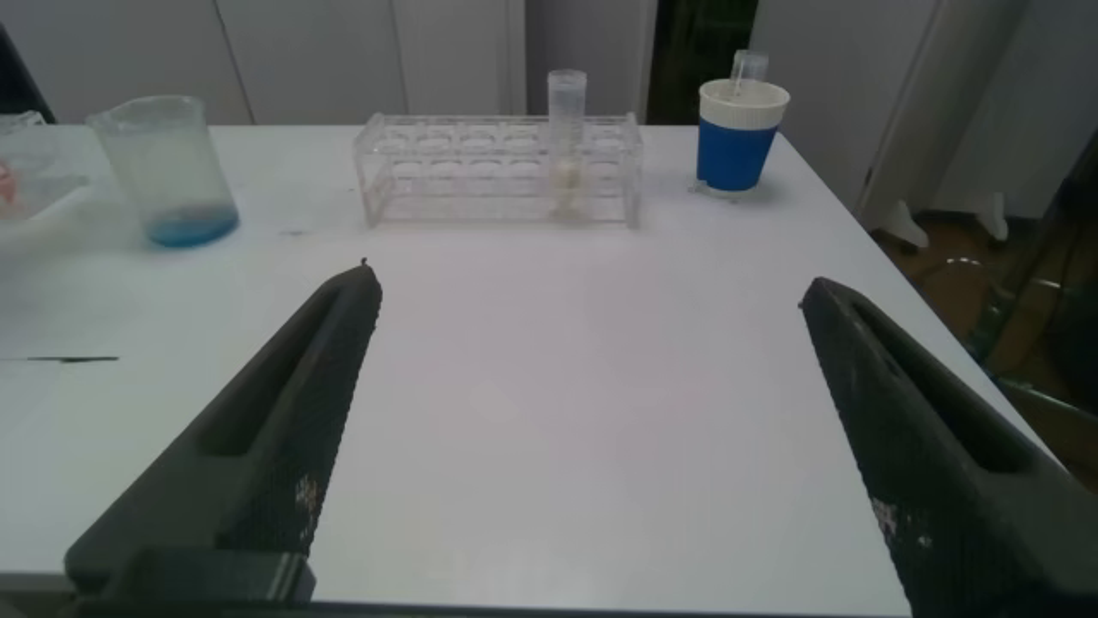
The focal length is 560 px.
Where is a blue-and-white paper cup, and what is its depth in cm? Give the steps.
Location: (742, 119)
Endpoints: (739, 192), (745, 80)
Apparent size = √((745 - 739)² + (192 - 80)²) = 112 px
Actual size ≈ 9.9 cm
Distance = focal length × actual size / apparent size = 560 × 9.9 / 112 = 49.5 cm
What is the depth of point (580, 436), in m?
0.309
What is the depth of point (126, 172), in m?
0.426
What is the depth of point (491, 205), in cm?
49.0
